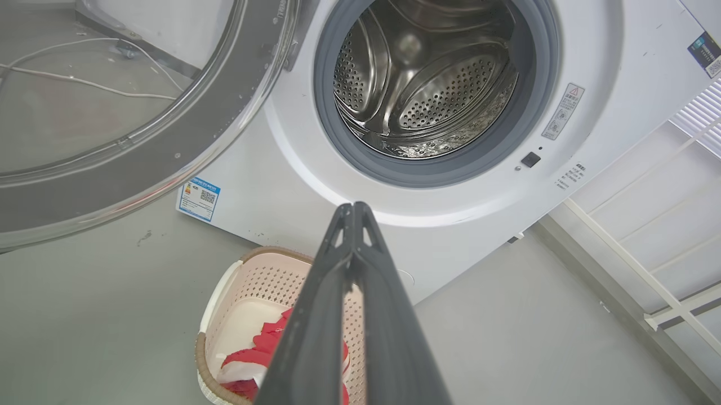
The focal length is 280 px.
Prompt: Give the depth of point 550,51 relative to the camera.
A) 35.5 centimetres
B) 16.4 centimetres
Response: A) 35.5 centimetres

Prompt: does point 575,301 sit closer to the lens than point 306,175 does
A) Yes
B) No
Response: B) No

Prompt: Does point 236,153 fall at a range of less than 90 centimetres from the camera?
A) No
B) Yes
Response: B) Yes

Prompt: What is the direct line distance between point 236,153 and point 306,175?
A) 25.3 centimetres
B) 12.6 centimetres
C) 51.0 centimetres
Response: B) 12.6 centimetres

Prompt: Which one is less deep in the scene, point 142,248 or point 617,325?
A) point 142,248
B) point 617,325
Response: A) point 142,248

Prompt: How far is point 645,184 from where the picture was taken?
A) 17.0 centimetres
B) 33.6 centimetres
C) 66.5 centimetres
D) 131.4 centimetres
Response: D) 131.4 centimetres

